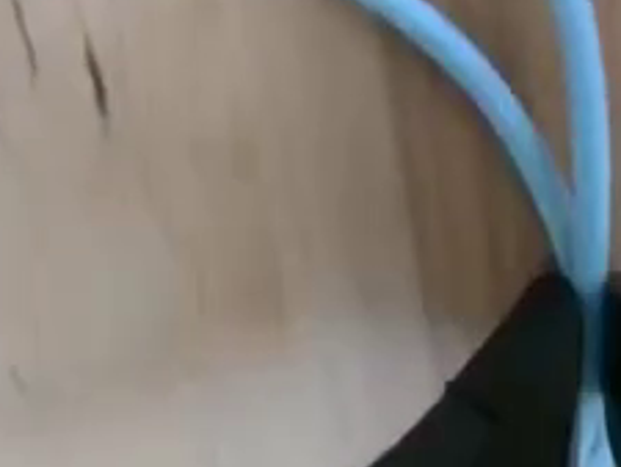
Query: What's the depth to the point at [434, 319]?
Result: Roughly 10.7 centimetres
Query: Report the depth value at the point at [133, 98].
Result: Roughly 9.5 centimetres
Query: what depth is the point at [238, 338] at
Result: Roughly 10.6 centimetres
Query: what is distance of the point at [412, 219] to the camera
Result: Roughly 10.2 centimetres
